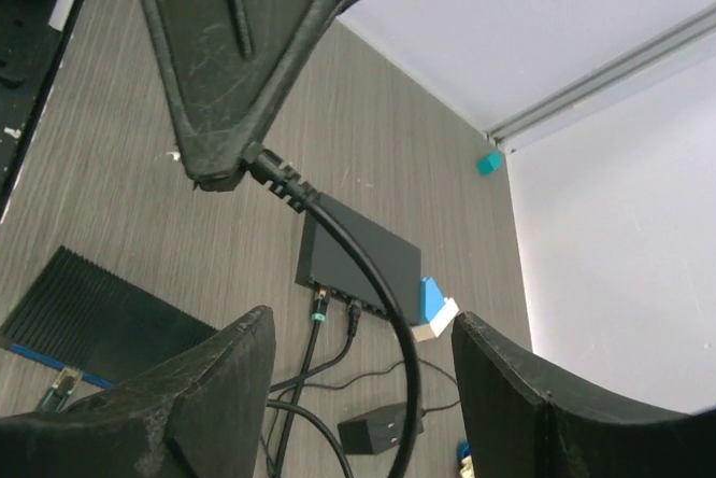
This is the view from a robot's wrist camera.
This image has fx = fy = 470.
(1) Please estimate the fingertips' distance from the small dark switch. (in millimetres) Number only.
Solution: 289
